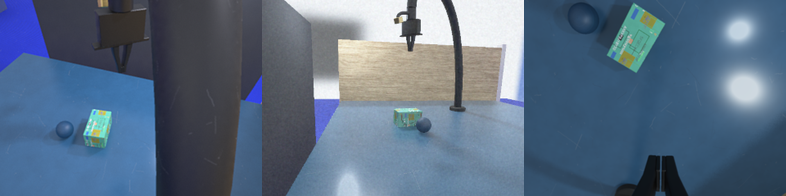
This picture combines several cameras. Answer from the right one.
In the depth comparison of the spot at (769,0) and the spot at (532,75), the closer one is the spot at (769,0).
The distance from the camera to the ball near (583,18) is 33.0 cm.
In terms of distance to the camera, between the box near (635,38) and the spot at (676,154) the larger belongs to the spot at (676,154).
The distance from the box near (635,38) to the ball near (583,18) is 10.0 cm.
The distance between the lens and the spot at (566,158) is 50.5 cm.
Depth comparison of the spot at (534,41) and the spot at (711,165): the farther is the spot at (711,165).
